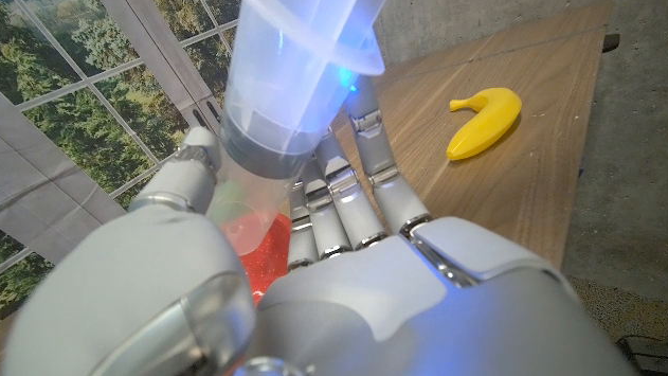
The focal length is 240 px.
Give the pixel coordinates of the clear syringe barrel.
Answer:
[298, 71]

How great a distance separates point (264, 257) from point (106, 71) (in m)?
0.577

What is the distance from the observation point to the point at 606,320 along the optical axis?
759mm

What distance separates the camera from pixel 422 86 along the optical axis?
0.573 metres

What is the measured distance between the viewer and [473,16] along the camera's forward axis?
70.7 centimetres

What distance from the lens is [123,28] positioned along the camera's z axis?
0.524 meters

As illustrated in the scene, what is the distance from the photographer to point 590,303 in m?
0.802

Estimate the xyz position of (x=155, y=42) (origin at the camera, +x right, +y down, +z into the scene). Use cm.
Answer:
(-42.9, -31.9, 56.6)

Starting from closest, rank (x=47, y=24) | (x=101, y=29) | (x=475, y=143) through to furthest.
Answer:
(x=475, y=143) < (x=47, y=24) < (x=101, y=29)

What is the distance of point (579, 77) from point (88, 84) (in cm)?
85.9

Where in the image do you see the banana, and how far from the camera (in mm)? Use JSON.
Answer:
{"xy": [486, 119], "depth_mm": 279}

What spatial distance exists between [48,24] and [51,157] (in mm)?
230

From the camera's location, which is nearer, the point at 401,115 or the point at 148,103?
the point at 401,115

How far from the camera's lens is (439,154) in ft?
1.017

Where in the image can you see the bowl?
[264,244]

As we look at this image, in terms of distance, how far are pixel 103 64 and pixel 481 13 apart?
95.6 cm

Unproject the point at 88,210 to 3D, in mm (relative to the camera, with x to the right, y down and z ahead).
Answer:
(-535, 45, 504)

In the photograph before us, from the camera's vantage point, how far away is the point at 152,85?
0.567m

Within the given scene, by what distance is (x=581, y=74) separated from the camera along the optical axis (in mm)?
329

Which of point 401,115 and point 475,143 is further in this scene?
point 401,115
